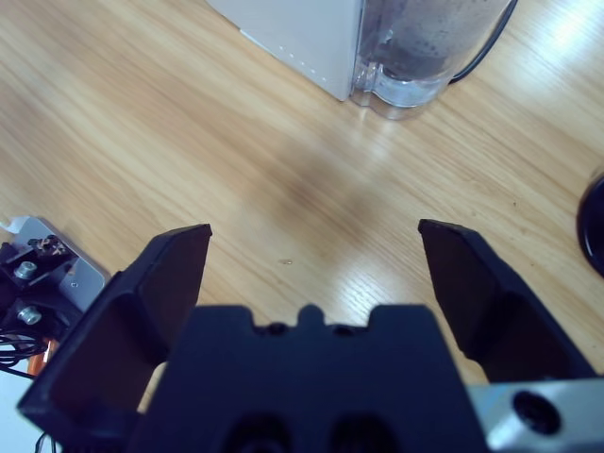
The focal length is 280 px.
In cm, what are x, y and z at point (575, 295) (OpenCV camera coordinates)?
(24.1, 5.1, 24.9)

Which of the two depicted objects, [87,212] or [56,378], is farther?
[87,212]

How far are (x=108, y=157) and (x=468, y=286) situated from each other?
1.103 ft

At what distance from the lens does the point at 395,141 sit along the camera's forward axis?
26.3 cm

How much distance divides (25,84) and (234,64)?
23.8cm

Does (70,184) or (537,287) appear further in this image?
(70,184)

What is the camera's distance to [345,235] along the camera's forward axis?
26.5 cm

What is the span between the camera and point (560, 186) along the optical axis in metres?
0.251

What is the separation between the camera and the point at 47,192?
0.287m

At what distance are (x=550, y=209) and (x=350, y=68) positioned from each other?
0.714 ft

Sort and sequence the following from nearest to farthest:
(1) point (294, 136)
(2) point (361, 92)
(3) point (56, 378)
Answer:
(3) point (56, 378), (2) point (361, 92), (1) point (294, 136)

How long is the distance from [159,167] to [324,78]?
180 mm

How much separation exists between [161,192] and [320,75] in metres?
0.188

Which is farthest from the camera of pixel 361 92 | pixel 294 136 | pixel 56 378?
pixel 294 136

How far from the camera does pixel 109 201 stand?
0.283 m

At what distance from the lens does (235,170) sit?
0.274m

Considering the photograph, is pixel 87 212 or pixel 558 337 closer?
pixel 558 337

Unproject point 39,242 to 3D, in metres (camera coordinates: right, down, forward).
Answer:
(-0.246, 0.002, 0.249)

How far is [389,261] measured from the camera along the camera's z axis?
262 mm

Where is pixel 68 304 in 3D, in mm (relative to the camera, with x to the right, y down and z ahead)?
(-235, 63, 269)

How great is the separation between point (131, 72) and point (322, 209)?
241mm

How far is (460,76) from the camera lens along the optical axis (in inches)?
10.00

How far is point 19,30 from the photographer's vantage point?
293 millimetres
